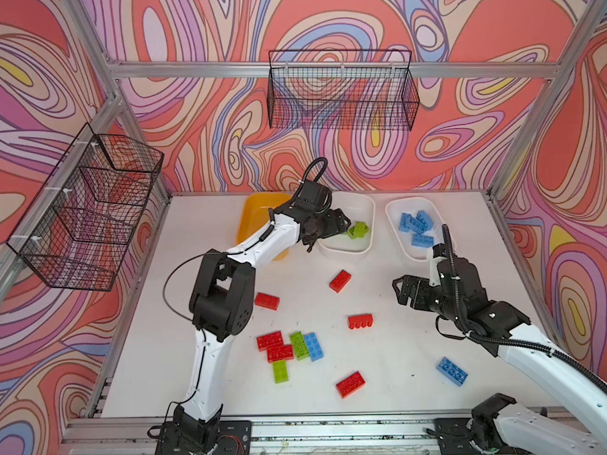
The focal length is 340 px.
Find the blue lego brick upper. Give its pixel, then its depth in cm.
(407, 222), 111.4 cm
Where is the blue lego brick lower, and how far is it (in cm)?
(420, 225), 111.6 cm
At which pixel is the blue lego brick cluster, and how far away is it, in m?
(313, 341), 0.875 m
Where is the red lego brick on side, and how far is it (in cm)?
(354, 321), 90.0 cm
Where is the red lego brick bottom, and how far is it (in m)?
(353, 383), 0.811 m
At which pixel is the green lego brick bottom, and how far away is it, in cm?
(280, 368), 83.3 cm
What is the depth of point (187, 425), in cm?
64.3
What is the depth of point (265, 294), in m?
0.972
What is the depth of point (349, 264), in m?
1.031
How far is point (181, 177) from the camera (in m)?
1.234
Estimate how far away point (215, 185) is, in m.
1.262
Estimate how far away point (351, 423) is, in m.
0.778
